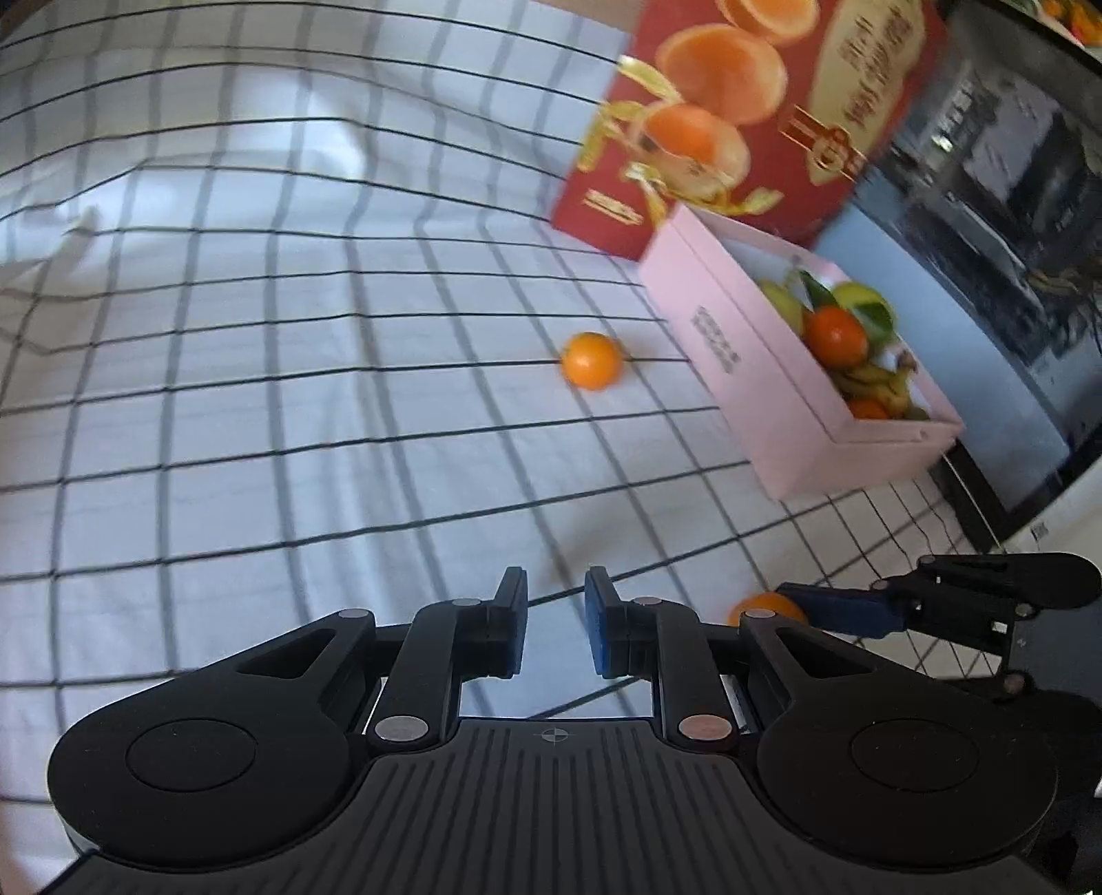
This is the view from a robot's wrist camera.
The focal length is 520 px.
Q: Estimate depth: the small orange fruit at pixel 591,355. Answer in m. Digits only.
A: 0.243
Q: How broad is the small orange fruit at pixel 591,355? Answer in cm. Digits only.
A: 3.0
